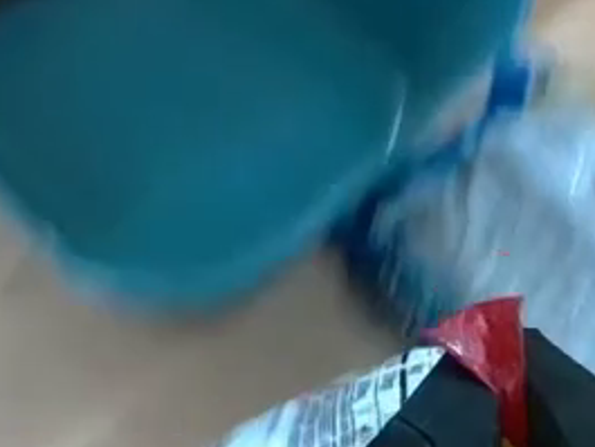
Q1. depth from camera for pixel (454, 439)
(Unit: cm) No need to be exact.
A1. About 7 cm.

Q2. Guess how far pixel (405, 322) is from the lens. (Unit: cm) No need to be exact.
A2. About 22 cm.

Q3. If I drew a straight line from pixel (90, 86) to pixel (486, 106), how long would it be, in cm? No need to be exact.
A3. About 13 cm.

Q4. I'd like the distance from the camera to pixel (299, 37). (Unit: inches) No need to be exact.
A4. About 10 in.

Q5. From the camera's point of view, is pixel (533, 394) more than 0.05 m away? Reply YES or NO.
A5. YES.

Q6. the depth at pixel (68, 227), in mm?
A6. About 227 mm.

